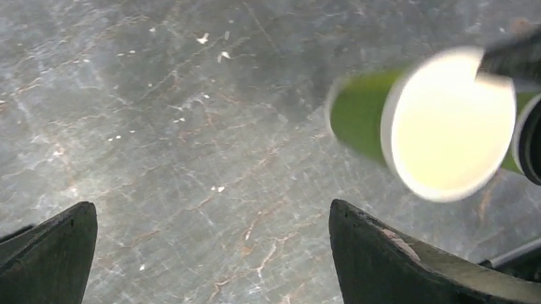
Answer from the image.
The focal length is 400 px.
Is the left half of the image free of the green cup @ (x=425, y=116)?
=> yes
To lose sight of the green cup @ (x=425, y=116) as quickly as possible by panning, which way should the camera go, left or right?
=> left
